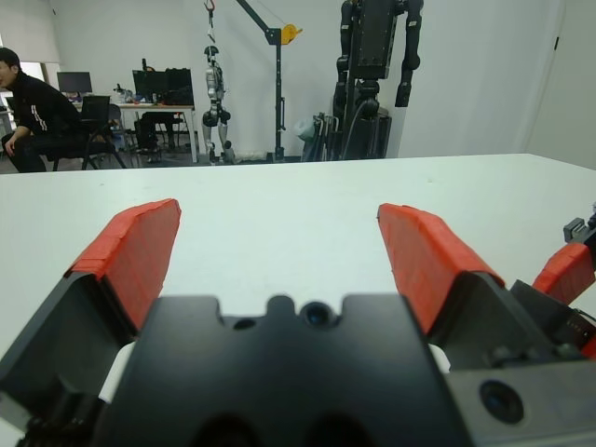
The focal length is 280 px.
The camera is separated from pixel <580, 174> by 2.3 feet.
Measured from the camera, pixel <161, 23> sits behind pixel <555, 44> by 2.0 feet.
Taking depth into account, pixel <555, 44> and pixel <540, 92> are 1.3 feet apart.
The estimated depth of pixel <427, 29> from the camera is 7.0 feet.
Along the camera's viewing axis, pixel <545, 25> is 7.1 feet out.
